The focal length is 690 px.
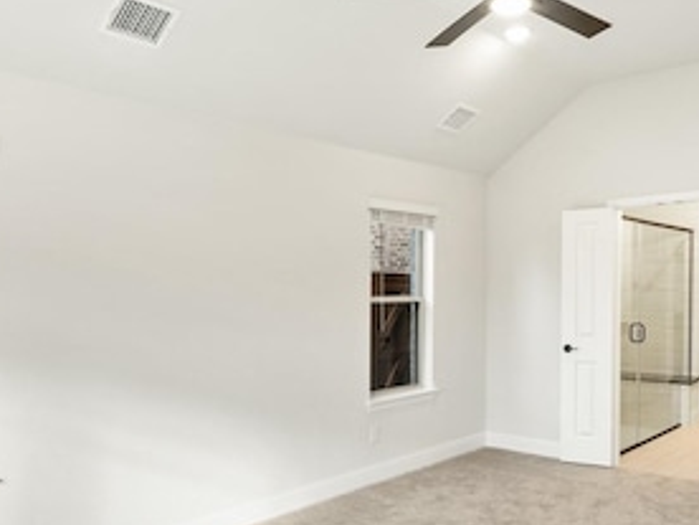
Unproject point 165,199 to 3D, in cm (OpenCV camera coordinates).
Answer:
(-95, -33, 380)

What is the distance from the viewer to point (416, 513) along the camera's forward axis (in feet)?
13.7

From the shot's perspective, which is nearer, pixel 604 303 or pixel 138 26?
pixel 138 26

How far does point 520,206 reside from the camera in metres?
5.74

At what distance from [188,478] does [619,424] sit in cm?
334

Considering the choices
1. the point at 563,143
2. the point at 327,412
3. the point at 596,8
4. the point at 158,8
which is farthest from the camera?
the point at 563,143

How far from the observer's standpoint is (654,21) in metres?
4.09

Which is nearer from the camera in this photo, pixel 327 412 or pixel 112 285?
pixel 112 285

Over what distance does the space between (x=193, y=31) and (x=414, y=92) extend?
1.56 metres

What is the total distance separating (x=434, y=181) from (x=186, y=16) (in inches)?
102

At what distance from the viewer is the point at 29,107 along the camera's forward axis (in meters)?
3.33

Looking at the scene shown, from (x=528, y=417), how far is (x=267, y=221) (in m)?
2.85

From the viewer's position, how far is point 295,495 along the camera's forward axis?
434cm

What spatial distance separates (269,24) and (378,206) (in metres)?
1.76

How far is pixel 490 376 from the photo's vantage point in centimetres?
588

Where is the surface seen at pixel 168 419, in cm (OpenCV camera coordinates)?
(-93, 84, 376)

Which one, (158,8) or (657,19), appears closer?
(158,8)

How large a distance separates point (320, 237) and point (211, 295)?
3.00ft

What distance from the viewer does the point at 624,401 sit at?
554cm

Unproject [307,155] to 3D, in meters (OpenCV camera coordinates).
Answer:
(-0.24, -0.67, 4.51)

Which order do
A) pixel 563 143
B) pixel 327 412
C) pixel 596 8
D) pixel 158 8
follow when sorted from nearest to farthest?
pixel 158 8, pixel 596 8, pixel 327 412, pixel 563 143

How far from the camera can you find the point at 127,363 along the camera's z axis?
3.61m

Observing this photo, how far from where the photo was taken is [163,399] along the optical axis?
3739mm
